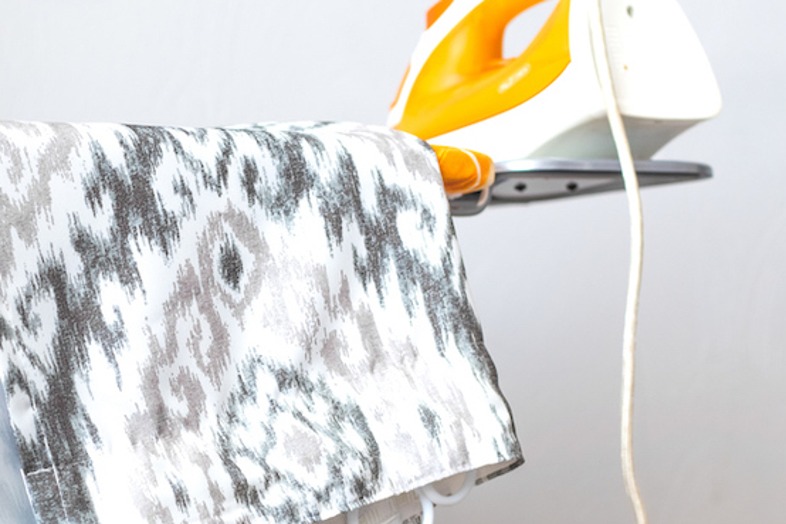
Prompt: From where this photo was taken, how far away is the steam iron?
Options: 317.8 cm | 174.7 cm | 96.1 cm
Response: 96.1 cm

